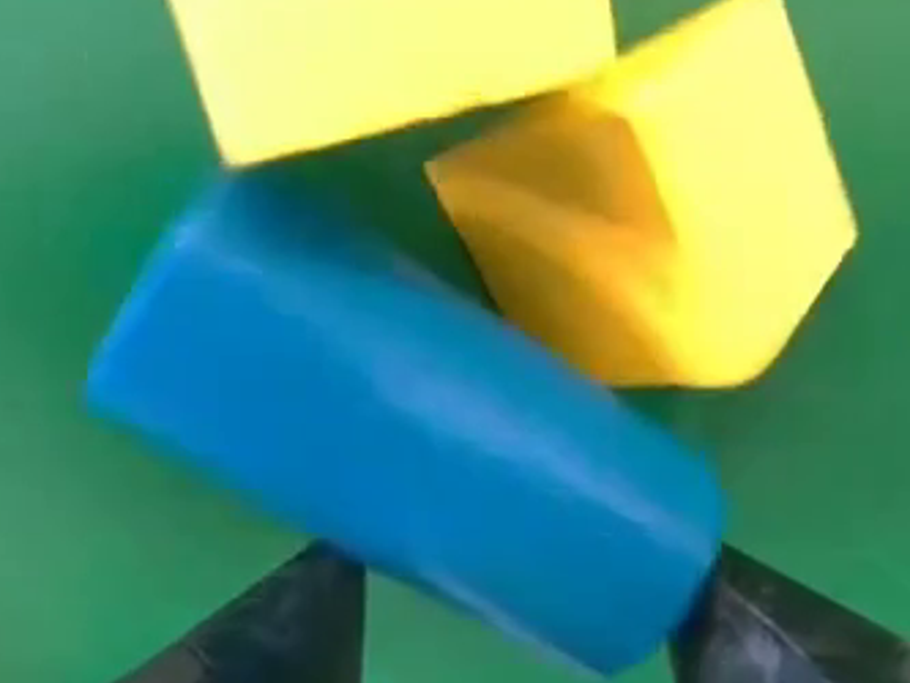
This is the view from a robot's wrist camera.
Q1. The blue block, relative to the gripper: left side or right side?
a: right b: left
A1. b

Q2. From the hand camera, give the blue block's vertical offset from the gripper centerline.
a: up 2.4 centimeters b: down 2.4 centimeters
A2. a

